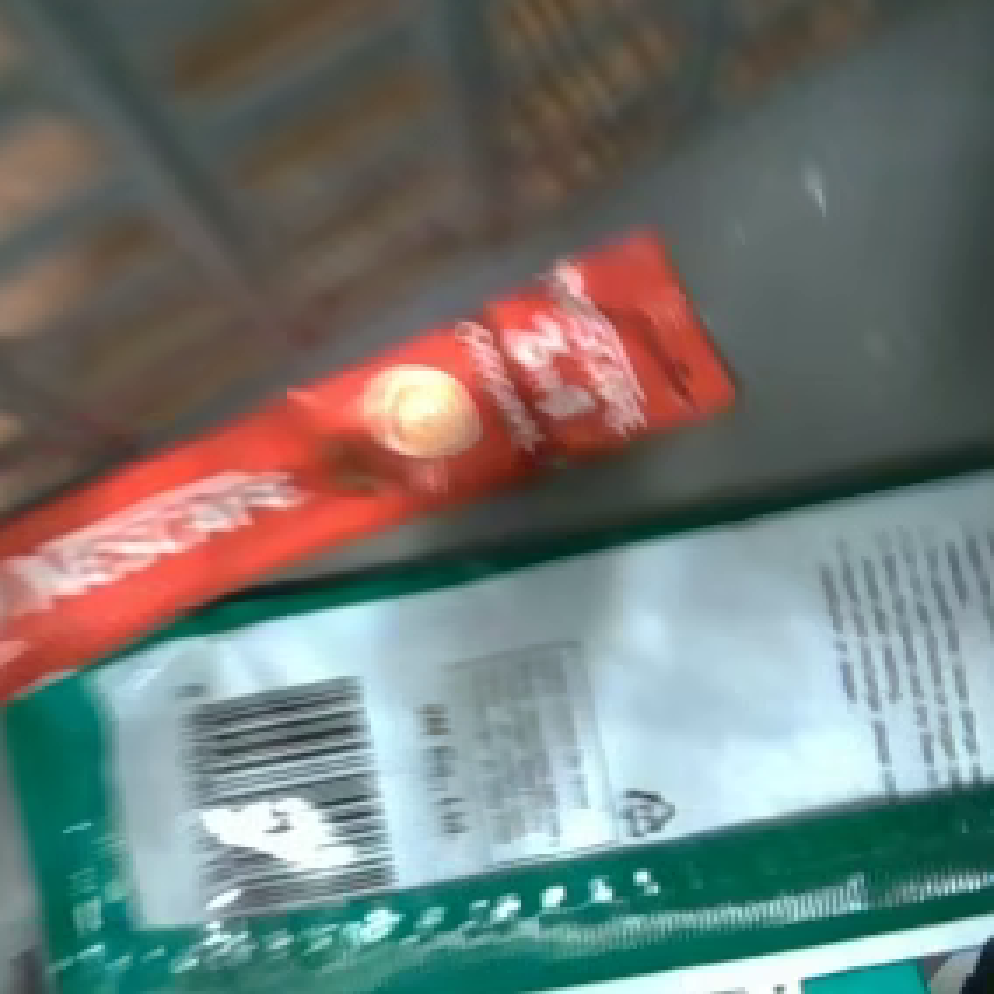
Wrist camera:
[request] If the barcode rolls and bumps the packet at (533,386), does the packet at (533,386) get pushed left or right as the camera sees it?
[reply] Right.
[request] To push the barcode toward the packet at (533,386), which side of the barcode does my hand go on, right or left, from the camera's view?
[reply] Left.
